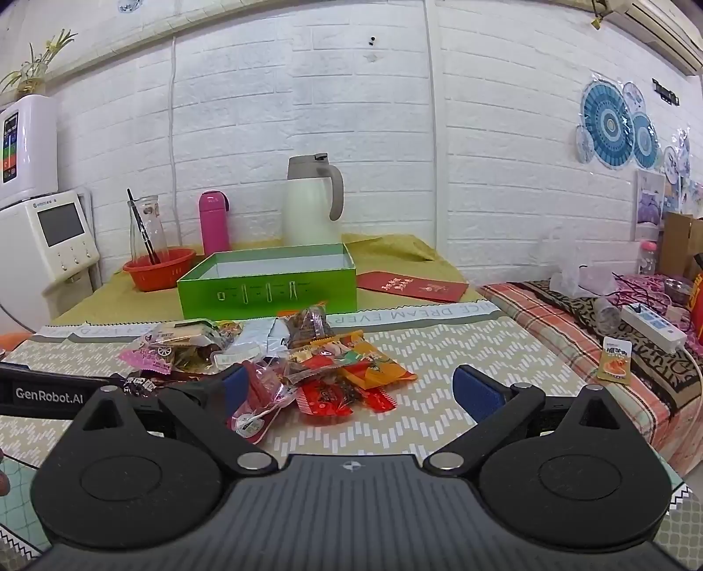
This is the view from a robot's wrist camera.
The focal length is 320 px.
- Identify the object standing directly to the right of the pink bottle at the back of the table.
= It is a white jug with a grey lid and handle.
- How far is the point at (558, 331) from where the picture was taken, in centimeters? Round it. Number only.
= 54
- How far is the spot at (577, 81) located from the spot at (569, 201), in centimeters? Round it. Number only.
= 41
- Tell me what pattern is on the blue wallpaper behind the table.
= The wall is white painted brick, not blue wallpaper.
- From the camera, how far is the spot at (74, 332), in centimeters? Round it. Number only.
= 41
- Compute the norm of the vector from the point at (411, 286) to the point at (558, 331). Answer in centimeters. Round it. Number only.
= 31
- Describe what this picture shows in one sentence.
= A black robotic gripper faces a cloth-covered table holding a pile of packaged snacks, an open box and several household containers against a white brick wall.
